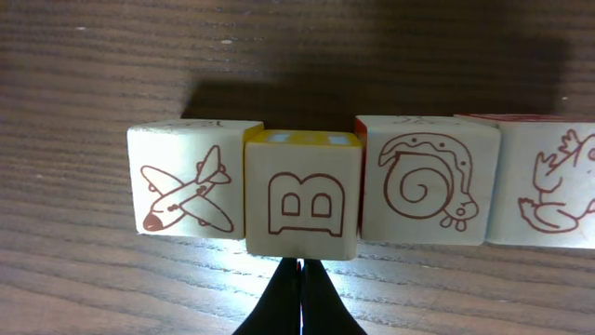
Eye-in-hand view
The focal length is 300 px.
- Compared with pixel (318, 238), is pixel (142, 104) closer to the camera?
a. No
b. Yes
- a. No
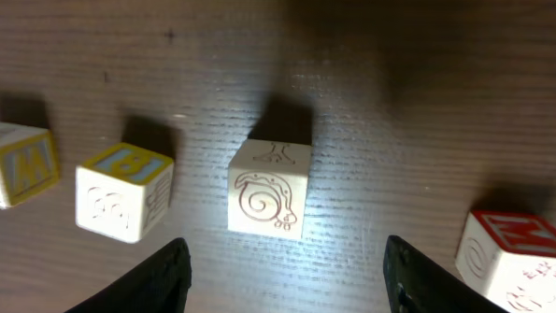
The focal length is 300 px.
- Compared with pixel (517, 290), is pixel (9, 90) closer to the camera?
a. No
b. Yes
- a. No
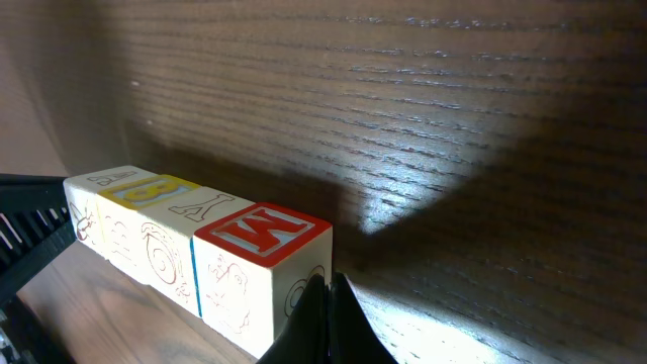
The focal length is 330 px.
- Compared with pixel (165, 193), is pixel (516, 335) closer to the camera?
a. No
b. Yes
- b. Yes
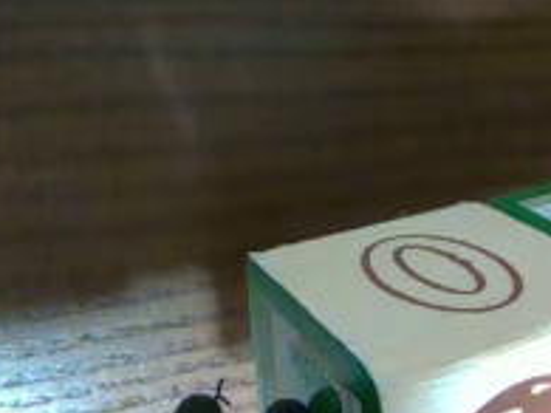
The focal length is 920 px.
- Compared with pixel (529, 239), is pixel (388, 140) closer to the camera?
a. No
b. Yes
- a. No
